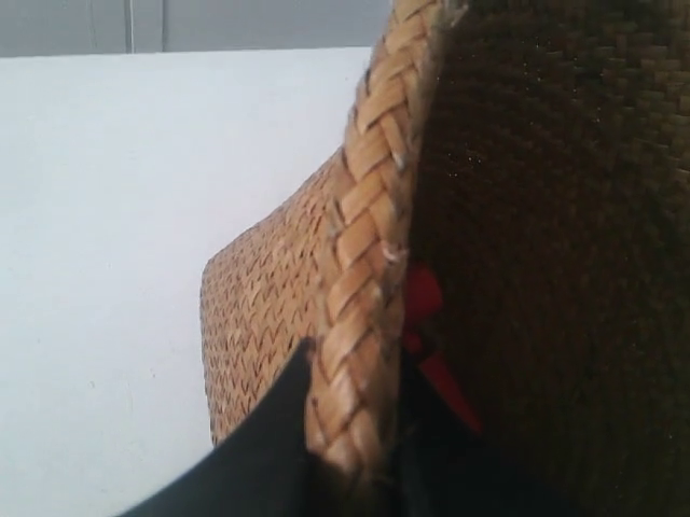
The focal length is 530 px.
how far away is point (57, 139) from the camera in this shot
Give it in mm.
approx. 481 mm
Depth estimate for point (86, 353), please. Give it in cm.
approx. 37.6 cm
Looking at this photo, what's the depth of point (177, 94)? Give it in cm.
approx. 55.8 cm
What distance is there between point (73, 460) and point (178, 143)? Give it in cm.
approx. 29.2 cm
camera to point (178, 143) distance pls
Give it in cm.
approx. 51.6 cm
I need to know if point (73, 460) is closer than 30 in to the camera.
yes
